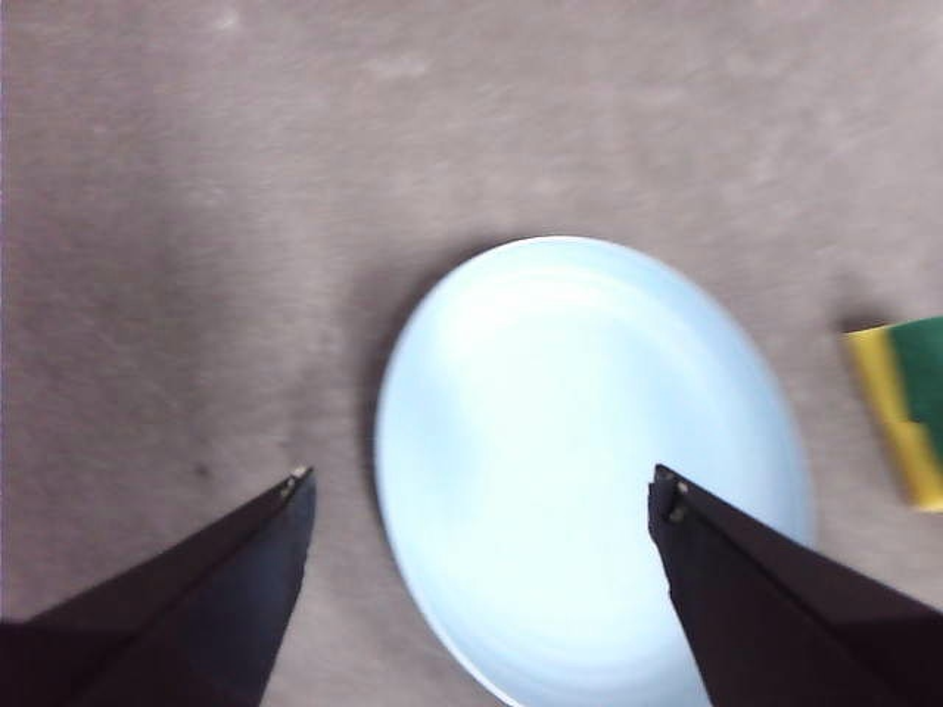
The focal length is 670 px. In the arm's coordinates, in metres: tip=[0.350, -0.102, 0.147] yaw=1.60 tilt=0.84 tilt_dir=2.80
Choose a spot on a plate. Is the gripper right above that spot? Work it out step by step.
Plate: pixel (565, 364)
Going straight down, the gripper lands at: (343, 562)
Offset right in the image ≈ 0.096 m
Offset up in the image ≈ 0.092 m
Image right, in the arm's axes = (cos(yaw), sin(yaw)) = (cos(1.60), sin(1.60)) = (-0.029, 1.000)
Image up, in the arm's axes = (-sin(yaw), cos(yaw)) = (-1.000, -0.029)
Move = offset right × image right + offset up × image up = 0.096 × (-0.029, 1.000) + 0.092 × (-1.000, -0.029) = (-0.095, 0.093) m
Goal = tip + move = (0.350, -0.102) + (-0.095, 0.093) = (0.255, -0.009) m
Distance to move = √((-0.095)² + 0.093²) = 0.133 m
Lined up (within 0.02 m)? 0.133 ≥ 0.02, so no
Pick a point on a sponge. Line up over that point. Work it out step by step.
Sponge: pixel (899, 360)
Going straight down, the gripper lands at: (343, 562)
Offset right in the image ≈ 0.291 m
Offset up in the image ≈ 0.116 m
Image right, in the arm's axes = (cos(yaw), sin(yaw)) = (cos(1.60), sin(1.60)) = (-0.029, 1.000)
Image up, in the arm's axes = (-sin(yaw), cos(yaw)) = (-1.000, -0.029)
Move = offset right × image right + offset up × image up = 0.291 × (-0.029, 1.000) + 0.116 × (-1.000, -0.029) = (-0.124, 0.288) m
Goal = tip + move = (0.350, -0.102) + (-0.124, 0.288) = (0.226, 0.186) m
Distance to move = √((-0.124)² + 0.288²) = 0.314 m
Lined up before moving (within 0.02 m)? 0.314 ≥ 0.02, so no
